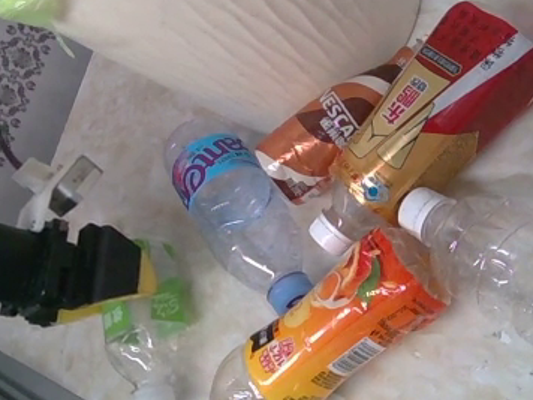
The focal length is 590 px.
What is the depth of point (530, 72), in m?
0.350
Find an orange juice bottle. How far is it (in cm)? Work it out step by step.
Position in the image: (379, 295)
Opposite edges: (284, 316), (336, 386)
Apparent size = sqrt((336 - 284)**2 + (386 - 316)**2) = 87 px
True size ~ 5.2 cm
Depth = focal length * true size / apparent size = 590 * 5.2 / 87 = 35.3 cm
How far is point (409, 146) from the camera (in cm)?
36.0
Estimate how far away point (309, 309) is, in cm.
36.3
